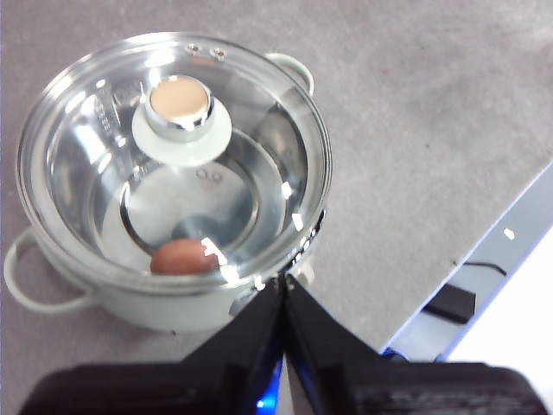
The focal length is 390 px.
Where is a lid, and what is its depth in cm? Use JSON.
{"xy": [169, 137], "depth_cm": 26.8}
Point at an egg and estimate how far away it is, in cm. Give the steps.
Location: (181, 257)
Opposite edges: (152, 256), (216, 256)
Size in the image = 216 - 152 = 64 px
Physical size ≈ 5.5 cm
Depth = focal length * physical size / size in the image = 390 * 5.5 / 64 = 33.5 cm
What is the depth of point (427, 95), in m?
0.574
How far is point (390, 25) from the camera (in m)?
0.629
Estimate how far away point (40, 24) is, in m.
0.531
